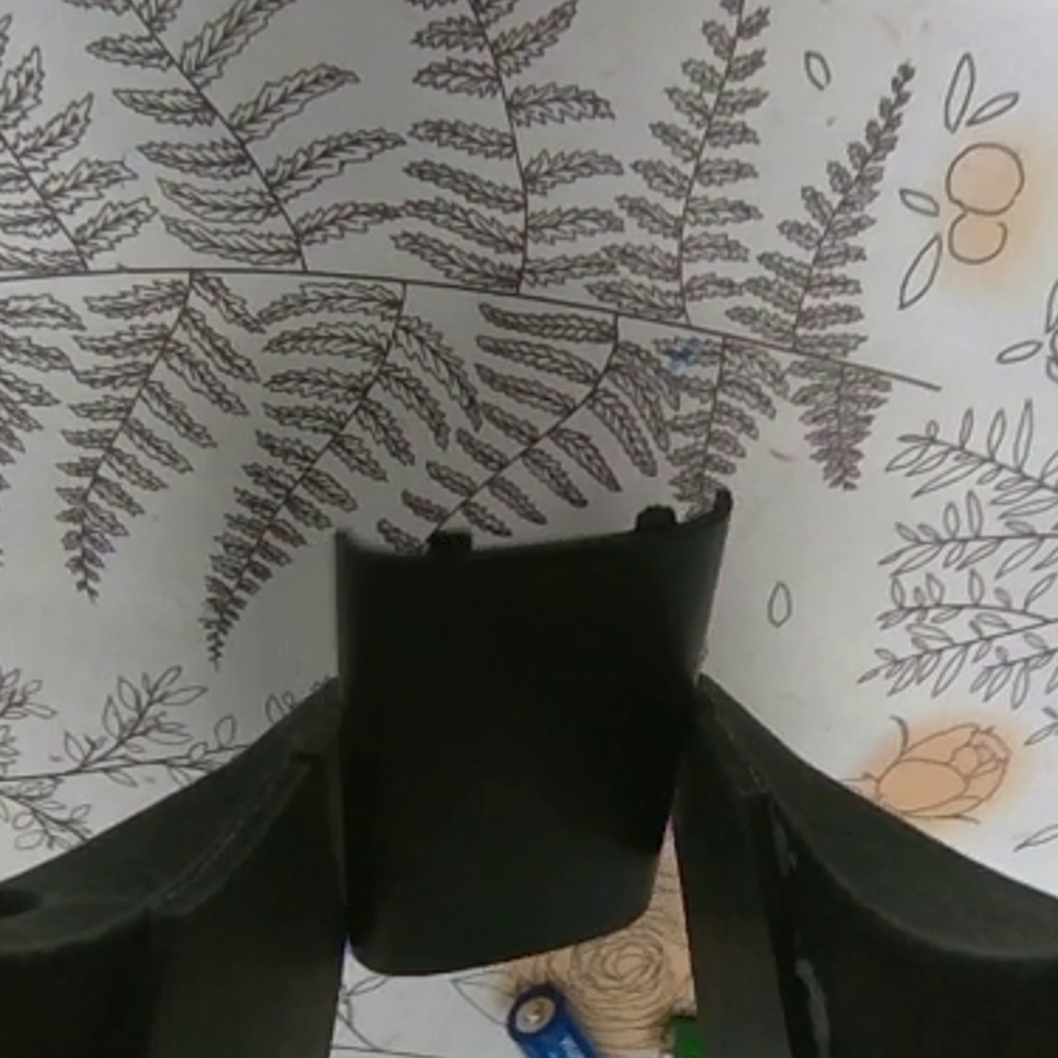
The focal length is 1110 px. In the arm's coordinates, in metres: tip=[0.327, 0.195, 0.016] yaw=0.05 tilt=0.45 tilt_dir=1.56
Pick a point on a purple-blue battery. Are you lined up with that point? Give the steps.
Purple-blue battery: pixel (543, 1025)
Spot straight below the gripper: (518, 699)
Error right in the image ≈ 0.003 m
Error up in the image ≈ -0.057 m
Image right, in the arm's axes = (cos(yaw), sin(yaw)) = (cos(0.05), sin(0.05)) = (0.999, 0.050)
Image up, in the arm's axes = (-sin(yaw), cos(yaw)) = (-0.050, 0.999)
Move = error right · image right + error up · image up = 0.003 · (0.999, 0.050) + (-0.057) · (-0.050, 0.999) = (0.006, -0.057) m
Goal = tip + move = (0.327, 0.195) + (0.006, -0.057) = (0.333, 0.138) m
Length of the move = √(0.006² + (-0.057)²) = 0.057 m
Lined up (within 0.02 m)? 0.057 ≥ 0.02, so no
